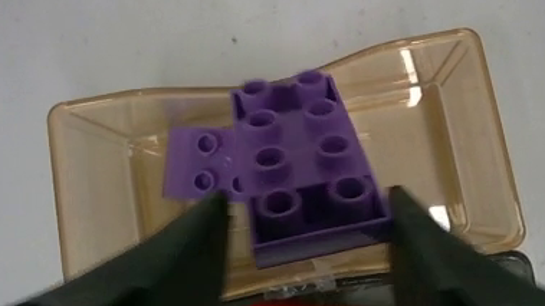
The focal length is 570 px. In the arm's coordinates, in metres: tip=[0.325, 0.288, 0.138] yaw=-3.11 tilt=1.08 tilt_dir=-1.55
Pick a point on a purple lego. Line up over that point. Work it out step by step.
Purple lego: pixel (314, 198)
Spot straight below the gripper: (307, 201)
Error right in the picture ≈ 0.002 m
Error up in the picture ≈ 0.000 m
Picture right, in the arm's axes = (cos(yaw), sin(yaw)) = (cos(-3.11), sin(-3.11)) = (-1.000, -0.032)
Picture up, in the arm's axes = (-sin(yaw), cos(yaw)) = (0.032, -1.000)
Move = error right × picture right + error up × picture up = 0.002 × (-1.000, -0.032) + 0.000 × (0.032, -1.000) = (-0.002, 0.000) m
Goal = tip + move = (0.325, 0.288) + (-0.002, 0.000) = (0.323, 0.288) m
Distance to move = √((-0.002)² + 0.000²) = 0.002 m
Already lined up (within 0.02 m)? 0.002 < 0.02, so yes
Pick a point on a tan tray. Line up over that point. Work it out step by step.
Tan tray: pixel (419, 95)
Spot straight below the gripper: (307, 201)
Error right in the picture ≈ 0.050 m
Error up in the picture ≈ 0.056 m
Picture right, in the arm's axes = (cos(yaw), sin(yaw)) = (cos(-3.11), sin(-3.11)) = (-1.000, -0.032)
Picture up, in the arm's axes = (-sin(yaw), cos(yaw)) = (0.032, -1.000)
Move = error right × picture right + error up × picture up = 0.050 × (-1.000, -0.032) + 0.056 × (0.032, -1.000) = (-0.048, -0.058) m
Goal = tip + move = (0.325, 0.288) + (-0.048, -0.058) = (0.277, 0.230) m
Distance to move = √((-0.048)² + (-0.058)²) = 0.075 m
Already lined up (within 0.02 m)? 0.075 ≥ 0.02, so no
